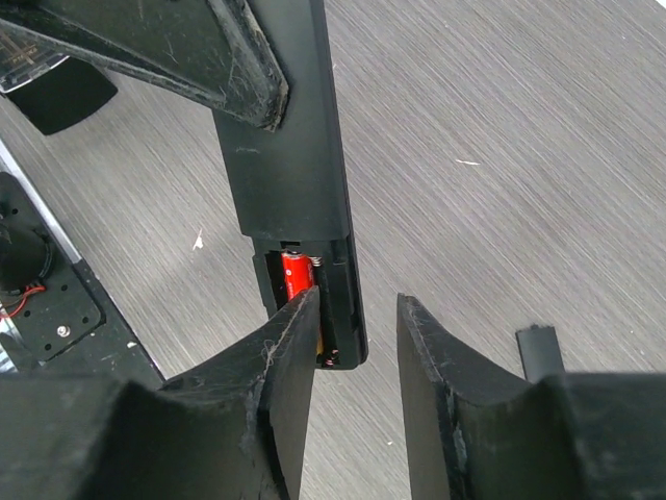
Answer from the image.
Is the point at <201, 73> less than 30 centimeters away from where the picture was taken? (Y/N)
Y
Is the point at <487, 369> less than 6 centimeters away from where the picture was taken? (Y/N)
N
Is the point at <3, 104> less than 25 centimeters away from where the picture was taken? (Y/N)
N
Is the point at <489, 435> less than 3 centimeters away from where the picture was taken? (Y/N)
N
Is the point at <204, 239> less than 20 centimeters away from where the picture was taken? (Y/N)
N
